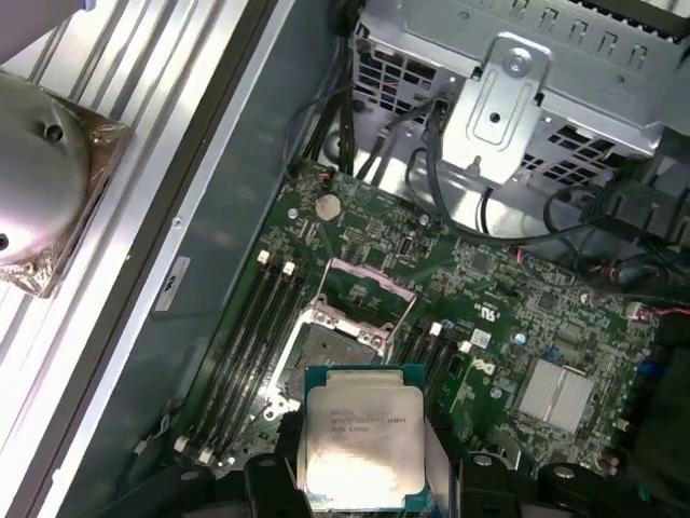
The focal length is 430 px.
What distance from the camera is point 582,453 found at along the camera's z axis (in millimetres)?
314

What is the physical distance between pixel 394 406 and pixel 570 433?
0.761 feet

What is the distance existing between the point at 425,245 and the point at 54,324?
0.312m

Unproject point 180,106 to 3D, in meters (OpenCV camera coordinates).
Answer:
(-0.138, -0.134, 0.363)

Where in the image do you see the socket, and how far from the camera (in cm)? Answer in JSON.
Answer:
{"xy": [340, 340], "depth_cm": 31.9}

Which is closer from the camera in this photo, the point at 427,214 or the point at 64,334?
the point at 427,214

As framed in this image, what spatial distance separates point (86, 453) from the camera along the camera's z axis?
0.178 meters

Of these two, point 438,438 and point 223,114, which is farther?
point 223,114

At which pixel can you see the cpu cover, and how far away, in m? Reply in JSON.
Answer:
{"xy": [372, 275], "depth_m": 0.325}

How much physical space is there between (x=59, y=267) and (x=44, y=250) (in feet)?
0.057

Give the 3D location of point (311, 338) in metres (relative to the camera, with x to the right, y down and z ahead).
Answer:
(-0.023, 0.056, 0.320)

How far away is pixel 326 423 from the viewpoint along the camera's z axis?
0.155 m

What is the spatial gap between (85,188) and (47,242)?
0.173 feet

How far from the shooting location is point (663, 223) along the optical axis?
251 mm

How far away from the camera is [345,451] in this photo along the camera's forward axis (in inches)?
6.05

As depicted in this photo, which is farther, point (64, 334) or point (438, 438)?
point (64, 334)

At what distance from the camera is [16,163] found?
0.289 m

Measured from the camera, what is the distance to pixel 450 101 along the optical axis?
0.273 m

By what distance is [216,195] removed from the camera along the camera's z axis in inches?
8.09
